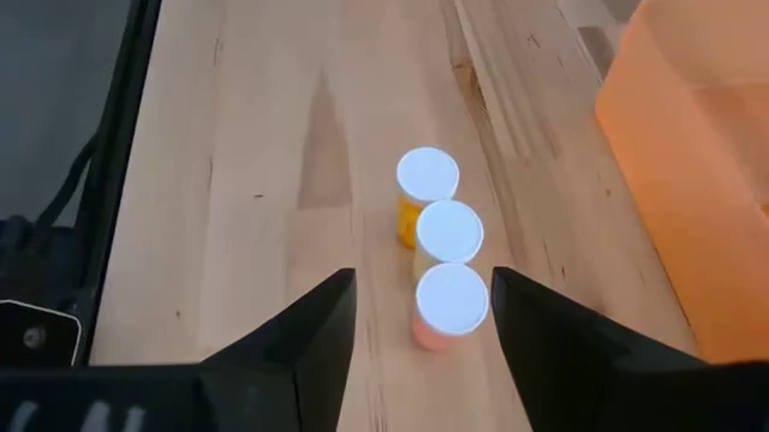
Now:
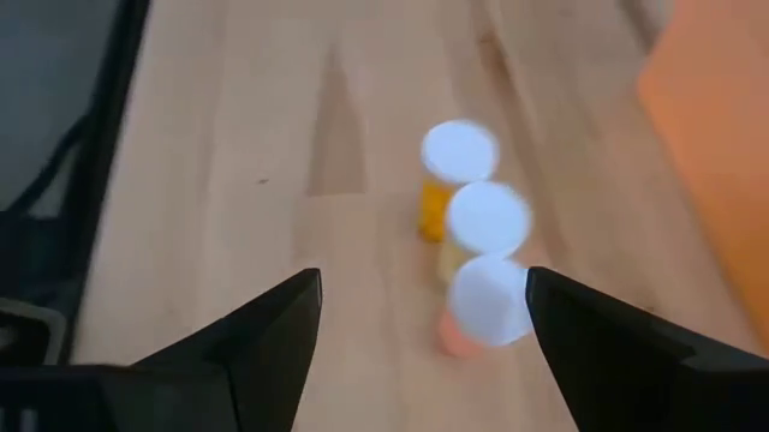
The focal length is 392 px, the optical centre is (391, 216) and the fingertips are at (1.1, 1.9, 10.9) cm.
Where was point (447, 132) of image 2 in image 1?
[417, 159]
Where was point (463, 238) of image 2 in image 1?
[427, 249]
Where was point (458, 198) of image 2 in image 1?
[424, 214]
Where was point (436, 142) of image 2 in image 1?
[406, 168]
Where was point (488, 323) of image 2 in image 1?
[448, 318]
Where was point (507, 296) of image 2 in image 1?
[466, 296]
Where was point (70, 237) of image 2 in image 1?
[85, 246]
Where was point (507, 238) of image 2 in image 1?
[465, 248]
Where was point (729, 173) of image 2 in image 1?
[665, 187]
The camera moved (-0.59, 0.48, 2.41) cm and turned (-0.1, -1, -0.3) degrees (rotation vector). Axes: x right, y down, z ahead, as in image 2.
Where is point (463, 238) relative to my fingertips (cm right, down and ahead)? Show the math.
Match in image 1: (427, 249)
Lens distortion: small
With the camera's turn undone = (427, 249) rotated by (0.1, 1, 0.3) degrees = (434, 249)
Shift in x = 434 − 463 = -29 px
Pixels from centre = 434 − 391 = 43 px
Depth = (focal length × move right − pixels from centre × move ahead) / shift = (392 × (-0.59) − 43 × 2.41) / (-29) = (-231.28 − 103.63) / (-29) = -334.91 / (-29) = 11.5 cm
Right of the camera = (x − centre x) × depth / focal length = (463 − 391) × 11.5 / 392 = 2.1 cm
Down from the camera = (y − centre y) × depth / focal length = (238 − 216) × 11.5 / 392 = 0.6 cm
From the fingertips = (right, down, depth) − fingertips = (2.1, 0.6, 11.5) − (1.1, 1.9, 10.9) = (1.0, -1.3, 0.6) cm
Between the fingers? maybe
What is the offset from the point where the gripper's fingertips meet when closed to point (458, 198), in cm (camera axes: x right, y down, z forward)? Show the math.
Match in image 1: (424, 214)
Lens distortion: small
With the camera's turn undone = (424, 214) rotated by (0.1, 1, 0.3) degrees = (431, 214)
Shift in x = 431 − 458 = -27 px
Pixels from centre = 431 − 391 = 40 px
Depth = (focal length × move right − pixels from centre × move ahead) / shift = (392 × (-0.59) − 40 × 2.41) / (-27) = (-231.28 − 96.4) / (-27) = -327.68 / (-27) = 12.1 cm
Right of the camera = (x − centre x) × depth / focal length = (458 − 391) × 12.1 / 392 = 2.1 cm
Down from the camera = (y − centre y) × depth / focal length = (198 − 216) × 12.1 / 392 = -0.6 cm
From the fingertips = (right, down, depth) − fingertips = (2.1, -0.6, 12.1) − (1.1, 1.9, 10.9) = (1.0, -2.5, 1.2) cm
Between the fingers? no
